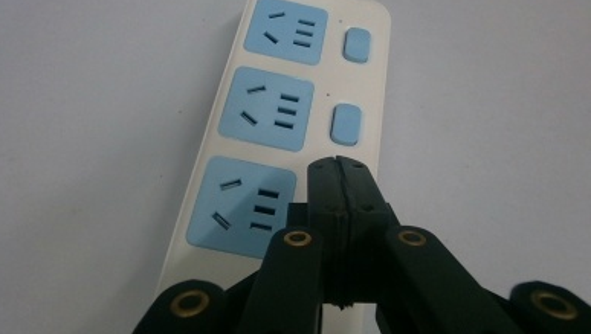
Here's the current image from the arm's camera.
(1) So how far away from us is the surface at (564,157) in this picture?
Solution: 178 mm from the camera.
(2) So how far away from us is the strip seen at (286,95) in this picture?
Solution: 140 mm from the camera.
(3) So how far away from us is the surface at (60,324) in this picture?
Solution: 131 mm from the camera.
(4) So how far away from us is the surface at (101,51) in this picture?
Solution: 173 mm from the camera.
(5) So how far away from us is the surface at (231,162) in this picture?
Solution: 127 mm from the camera.
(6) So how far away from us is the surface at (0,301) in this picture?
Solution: 133 mm from the camera.
